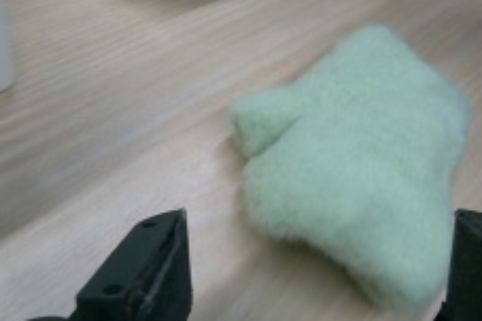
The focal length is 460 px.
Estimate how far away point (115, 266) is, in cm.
7.6
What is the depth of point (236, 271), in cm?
13.9
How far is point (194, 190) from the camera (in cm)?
14.8
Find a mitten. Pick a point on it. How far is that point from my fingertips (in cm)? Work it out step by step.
Where the fingertips would meet: pixel (323, 239), depth ≈ 11.4 cm
Mitten: pixel (359, 154), depth ≈ 14.4 cm
Forward = object depth - fingertip depth = 14.4 - 11.4 = 3.0 cm
Right of the fingertips ≈ 1.4 cm
Down from the fingertips ≈ -2.4 cm
Distance = sqrt(forward^2 + right^2 + down^2) = sqrt(3.0^2 + 1.4^2 + (-2.4)^2) = 4.1 cm
